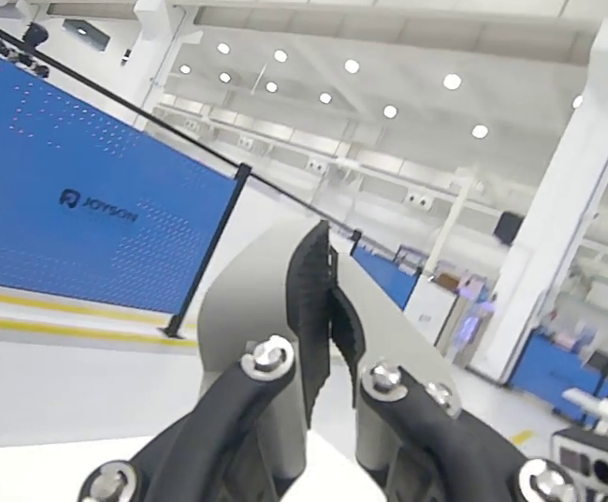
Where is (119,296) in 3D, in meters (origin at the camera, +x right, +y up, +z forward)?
(-1.006, -0.248, 2.514)

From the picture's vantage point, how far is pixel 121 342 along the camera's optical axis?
7.789 feet

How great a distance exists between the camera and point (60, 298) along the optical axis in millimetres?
2293

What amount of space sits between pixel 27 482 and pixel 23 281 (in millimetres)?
1972

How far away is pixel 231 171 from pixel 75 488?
98.86 inches

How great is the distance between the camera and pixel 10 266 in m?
2.077

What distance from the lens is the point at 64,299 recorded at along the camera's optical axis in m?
2.302

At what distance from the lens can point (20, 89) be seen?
1.863m

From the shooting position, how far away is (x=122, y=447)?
1.901ft

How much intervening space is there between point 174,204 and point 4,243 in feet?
2.674

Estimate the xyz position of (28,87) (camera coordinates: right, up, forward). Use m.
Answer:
(-1.117, 0.662, 1.881)

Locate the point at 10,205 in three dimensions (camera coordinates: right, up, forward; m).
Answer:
(-1.254, 0.194, 1.990)

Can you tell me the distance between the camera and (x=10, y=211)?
1997mm

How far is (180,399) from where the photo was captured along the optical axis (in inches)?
82.31

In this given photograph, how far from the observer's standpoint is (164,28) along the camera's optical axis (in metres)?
9.018
